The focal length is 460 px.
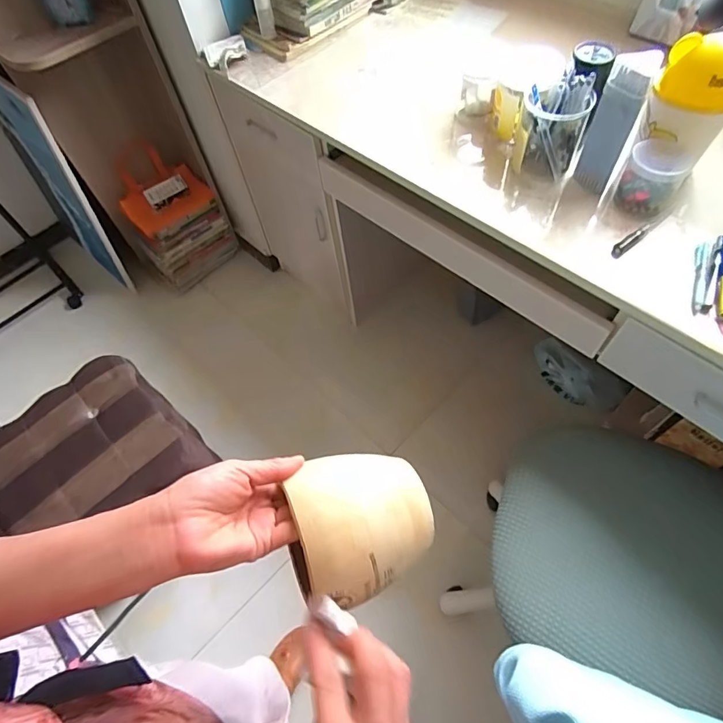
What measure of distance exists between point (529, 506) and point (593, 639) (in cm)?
20.9

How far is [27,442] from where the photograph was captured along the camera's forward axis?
104.9 cm

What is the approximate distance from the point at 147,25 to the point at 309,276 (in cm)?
79.1

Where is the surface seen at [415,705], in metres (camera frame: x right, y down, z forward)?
(0.136, 0.867, 1.152)

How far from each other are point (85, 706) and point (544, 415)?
130.6 centimetres

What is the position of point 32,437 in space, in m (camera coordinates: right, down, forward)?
(-0.749, 0.174, 1.052)

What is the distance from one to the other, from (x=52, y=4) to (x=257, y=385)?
115.8 cm

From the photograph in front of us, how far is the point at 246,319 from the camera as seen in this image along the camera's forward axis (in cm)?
169.4

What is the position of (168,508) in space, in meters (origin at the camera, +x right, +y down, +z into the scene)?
(-0.125, 0.095, 0.299)

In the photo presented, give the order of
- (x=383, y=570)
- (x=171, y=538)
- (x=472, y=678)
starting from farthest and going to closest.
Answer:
(x=472, y=678), (x=383, y=570), (x=171, y=538)

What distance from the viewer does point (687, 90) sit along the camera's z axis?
65.7cm

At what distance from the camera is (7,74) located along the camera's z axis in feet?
3.689

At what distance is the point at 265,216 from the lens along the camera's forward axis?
149.4 cm

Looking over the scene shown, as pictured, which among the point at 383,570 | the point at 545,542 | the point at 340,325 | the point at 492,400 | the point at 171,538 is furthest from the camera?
the point at 340,325

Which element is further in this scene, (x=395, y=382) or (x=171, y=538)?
(x=395, y=382)

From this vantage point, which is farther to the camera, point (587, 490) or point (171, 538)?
point (587, 490)

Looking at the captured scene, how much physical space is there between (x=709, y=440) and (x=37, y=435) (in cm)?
151.7

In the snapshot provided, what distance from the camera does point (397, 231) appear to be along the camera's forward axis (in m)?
1.006

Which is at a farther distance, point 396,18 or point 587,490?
point 396,18

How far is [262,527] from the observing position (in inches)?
13.11

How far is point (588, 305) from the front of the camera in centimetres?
73.4

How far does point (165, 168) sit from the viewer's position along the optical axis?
1.566m

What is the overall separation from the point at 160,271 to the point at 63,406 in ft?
2.139
